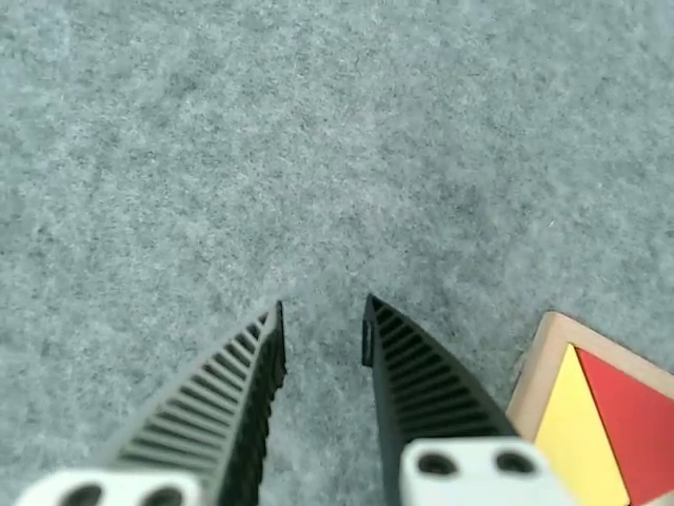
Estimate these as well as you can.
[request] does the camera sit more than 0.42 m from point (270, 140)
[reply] no
